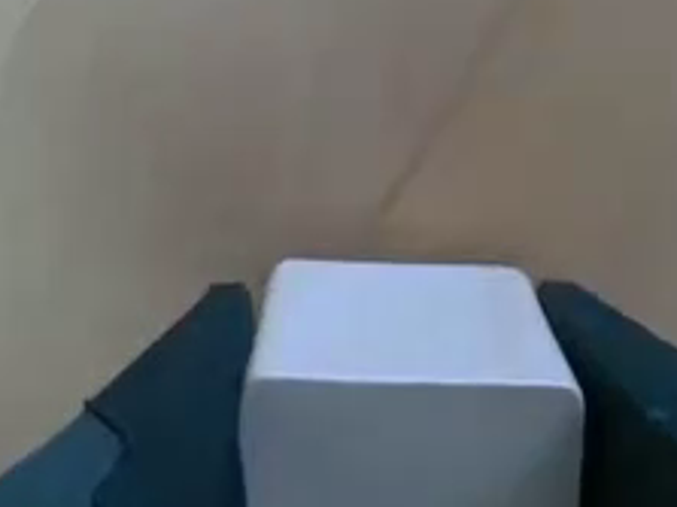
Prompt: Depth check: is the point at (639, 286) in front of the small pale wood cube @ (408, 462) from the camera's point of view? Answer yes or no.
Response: no

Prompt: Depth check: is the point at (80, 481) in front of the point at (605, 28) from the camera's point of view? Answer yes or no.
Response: yes

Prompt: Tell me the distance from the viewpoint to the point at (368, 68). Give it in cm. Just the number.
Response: 10.9

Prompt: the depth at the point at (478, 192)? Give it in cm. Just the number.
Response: 11.2

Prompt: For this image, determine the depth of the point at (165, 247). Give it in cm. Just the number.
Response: 11.8

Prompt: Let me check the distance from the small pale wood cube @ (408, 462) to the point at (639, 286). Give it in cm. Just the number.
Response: 4.4

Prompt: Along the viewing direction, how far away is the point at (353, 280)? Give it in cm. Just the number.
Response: 10.3

